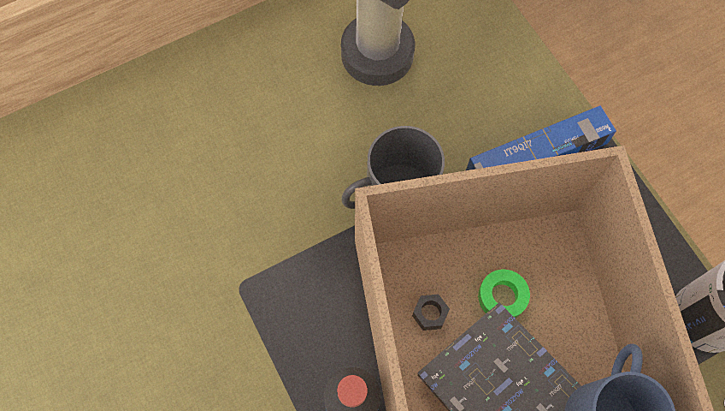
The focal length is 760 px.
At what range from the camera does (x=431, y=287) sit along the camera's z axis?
0.941 metres

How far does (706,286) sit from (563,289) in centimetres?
16.7

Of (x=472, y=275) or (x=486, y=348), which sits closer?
(x=486, y=348)

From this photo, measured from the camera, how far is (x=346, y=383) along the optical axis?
0.761 metres

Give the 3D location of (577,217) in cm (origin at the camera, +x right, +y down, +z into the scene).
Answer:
(27.8, 1.6, 97.8)

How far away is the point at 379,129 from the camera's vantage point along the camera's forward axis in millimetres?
1026

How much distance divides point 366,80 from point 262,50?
6.22 inches

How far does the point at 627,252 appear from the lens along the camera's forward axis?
0.841 m

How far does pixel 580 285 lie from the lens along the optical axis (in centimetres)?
94.5

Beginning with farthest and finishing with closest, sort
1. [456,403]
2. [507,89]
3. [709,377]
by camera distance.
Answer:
1. [507,89]
2. [709,377]
3. [456,403]

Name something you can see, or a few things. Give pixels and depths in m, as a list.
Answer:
- mug (622, 389): 0.820 m

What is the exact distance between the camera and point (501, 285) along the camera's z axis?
3.095 ft

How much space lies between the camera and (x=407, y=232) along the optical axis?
0.942 metres

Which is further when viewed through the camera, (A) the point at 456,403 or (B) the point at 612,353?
(B) the point at 612,353

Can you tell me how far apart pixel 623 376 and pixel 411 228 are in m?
0.301

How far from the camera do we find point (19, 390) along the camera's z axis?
2.931 feet

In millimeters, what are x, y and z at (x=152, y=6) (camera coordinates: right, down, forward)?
(-275, -261, 992)

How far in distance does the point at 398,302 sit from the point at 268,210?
0.679ft
